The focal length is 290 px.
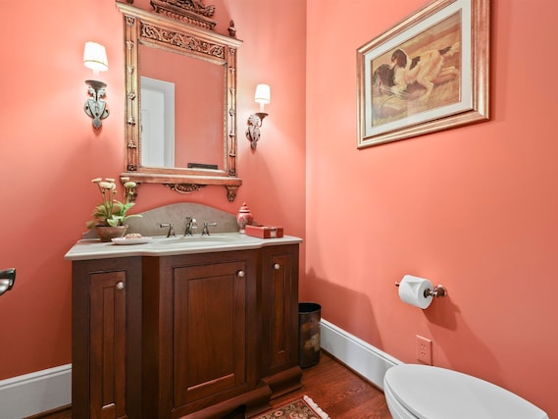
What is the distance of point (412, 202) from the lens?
1583 millimetres

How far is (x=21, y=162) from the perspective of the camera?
1.51 meters

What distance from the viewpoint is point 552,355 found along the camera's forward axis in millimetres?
1064

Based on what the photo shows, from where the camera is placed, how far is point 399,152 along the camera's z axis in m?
1.66

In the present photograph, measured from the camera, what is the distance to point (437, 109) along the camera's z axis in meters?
1.44

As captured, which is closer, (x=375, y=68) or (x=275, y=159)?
(x=375, y=68)

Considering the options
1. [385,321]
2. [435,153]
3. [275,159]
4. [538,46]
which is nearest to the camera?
[538,46]

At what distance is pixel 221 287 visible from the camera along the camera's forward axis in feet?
4.89

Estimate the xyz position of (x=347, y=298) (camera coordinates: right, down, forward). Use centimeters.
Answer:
(48, 62, 203)

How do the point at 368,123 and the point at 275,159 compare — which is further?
the point at 275,159

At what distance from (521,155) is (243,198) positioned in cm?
158

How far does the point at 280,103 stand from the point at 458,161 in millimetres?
1384

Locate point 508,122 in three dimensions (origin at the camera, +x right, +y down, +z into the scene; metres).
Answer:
(0.94, -0.36, 1.19)

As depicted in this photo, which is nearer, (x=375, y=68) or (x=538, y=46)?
(x=538, y=46)

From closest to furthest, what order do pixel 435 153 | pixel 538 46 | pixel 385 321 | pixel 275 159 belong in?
pixel 538 46
pixel 435 153
pixel 385 321
pixel 275 159

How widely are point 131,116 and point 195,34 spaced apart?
0.70 meters

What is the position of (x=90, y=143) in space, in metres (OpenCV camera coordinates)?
(-1.06, -0.37, 1.66)

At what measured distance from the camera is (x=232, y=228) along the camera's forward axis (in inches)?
81.4

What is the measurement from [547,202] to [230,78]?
1.88 metres

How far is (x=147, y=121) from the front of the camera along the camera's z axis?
71.0 inches

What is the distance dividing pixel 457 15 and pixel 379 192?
36.6 inches

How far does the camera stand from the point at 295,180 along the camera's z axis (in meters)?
2.40

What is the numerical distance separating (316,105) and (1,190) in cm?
202
